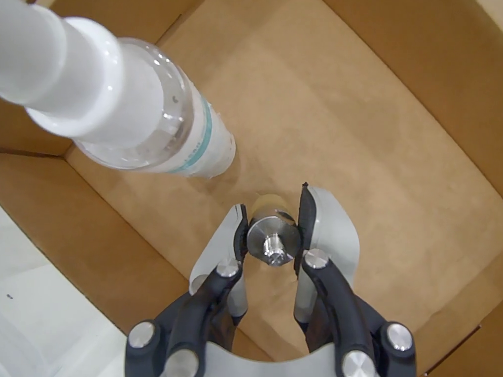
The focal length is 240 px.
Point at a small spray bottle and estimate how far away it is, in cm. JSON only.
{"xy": [119, 96], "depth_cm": 5.1}
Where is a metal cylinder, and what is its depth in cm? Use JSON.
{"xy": [272, 236], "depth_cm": 10.6}
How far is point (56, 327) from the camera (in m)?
0.179
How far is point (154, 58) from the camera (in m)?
0.065
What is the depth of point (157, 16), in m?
0.138
